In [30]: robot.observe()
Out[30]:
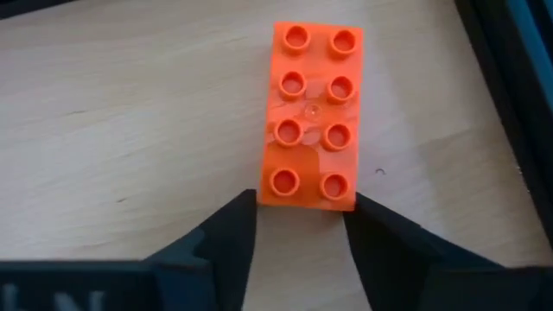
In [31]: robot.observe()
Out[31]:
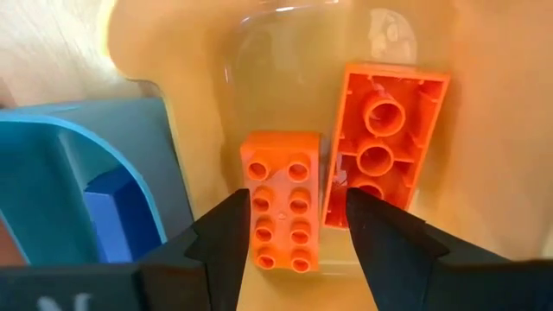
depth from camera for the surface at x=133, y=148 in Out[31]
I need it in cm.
It's roughly 9.3 centimeters from the lens.
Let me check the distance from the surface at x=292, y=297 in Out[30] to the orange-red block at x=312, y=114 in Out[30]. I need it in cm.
About 7.0 centimeters apart.
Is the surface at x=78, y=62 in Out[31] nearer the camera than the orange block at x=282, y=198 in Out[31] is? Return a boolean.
False
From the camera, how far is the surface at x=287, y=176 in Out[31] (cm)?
Roughly 10.8 centimeters from the viewpoint.
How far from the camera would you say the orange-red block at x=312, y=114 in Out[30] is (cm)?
About 8.7 centimeters from the camera.
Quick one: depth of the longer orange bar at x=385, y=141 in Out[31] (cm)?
It's about 10.3 centimeters away.
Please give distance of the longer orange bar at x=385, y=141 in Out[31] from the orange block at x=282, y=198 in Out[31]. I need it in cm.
That's roughly 4.5 centimeters.
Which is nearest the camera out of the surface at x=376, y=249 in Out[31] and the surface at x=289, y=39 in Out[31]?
The surface at x=376, y=249 in Out[31] is closer.
